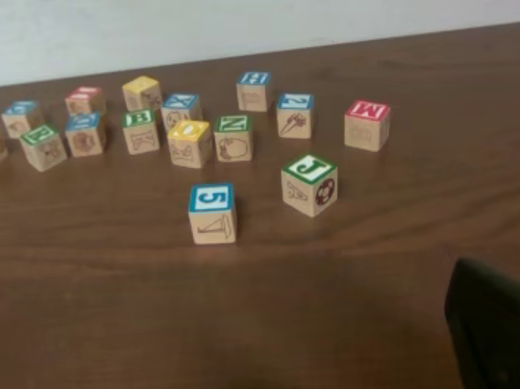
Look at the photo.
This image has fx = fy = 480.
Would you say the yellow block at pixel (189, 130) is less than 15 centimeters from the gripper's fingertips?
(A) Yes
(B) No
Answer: B
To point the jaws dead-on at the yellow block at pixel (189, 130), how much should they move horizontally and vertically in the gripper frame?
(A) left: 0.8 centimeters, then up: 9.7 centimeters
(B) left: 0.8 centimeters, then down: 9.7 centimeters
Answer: B
